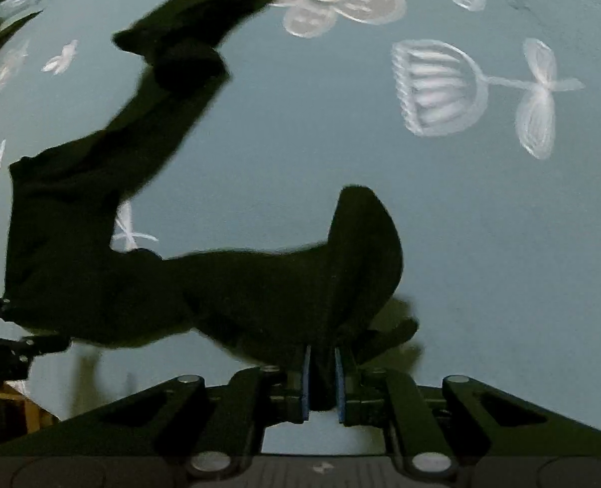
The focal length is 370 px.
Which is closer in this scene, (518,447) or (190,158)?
(518,447)

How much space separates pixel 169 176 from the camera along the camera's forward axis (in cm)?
39.4

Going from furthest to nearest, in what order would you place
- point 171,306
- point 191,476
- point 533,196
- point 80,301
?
1. point 80,301
2. point 171,306
3. point 533,196
4. point 191,476

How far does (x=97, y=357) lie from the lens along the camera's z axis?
0.404m

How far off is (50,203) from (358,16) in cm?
46.0

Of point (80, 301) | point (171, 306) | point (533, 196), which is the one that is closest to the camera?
point (533, 196)

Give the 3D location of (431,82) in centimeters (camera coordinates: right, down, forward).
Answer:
(11.8, -15.2, 30.7)

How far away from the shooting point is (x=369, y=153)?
1.044 feet

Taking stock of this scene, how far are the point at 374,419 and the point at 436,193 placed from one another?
24.1 centimetres

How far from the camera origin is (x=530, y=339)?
0.248 meters

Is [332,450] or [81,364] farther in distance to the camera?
[81,364]

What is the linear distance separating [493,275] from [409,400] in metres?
0.224

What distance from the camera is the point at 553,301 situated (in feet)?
0.805

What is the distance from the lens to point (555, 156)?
0.258 metres

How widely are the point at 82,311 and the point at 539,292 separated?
1.562 ft

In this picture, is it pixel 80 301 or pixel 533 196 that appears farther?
pixel 80 301

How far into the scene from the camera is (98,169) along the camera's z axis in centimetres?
43.0

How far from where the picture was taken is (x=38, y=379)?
456 mm

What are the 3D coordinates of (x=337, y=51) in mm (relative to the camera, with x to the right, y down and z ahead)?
(34, -198, 347)

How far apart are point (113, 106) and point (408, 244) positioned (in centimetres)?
44.0

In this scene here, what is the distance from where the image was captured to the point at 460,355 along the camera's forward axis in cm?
26.7

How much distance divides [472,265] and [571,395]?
142 mm

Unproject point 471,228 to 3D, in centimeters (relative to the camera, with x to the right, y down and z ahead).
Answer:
(13.7, -1.4, 27.9)
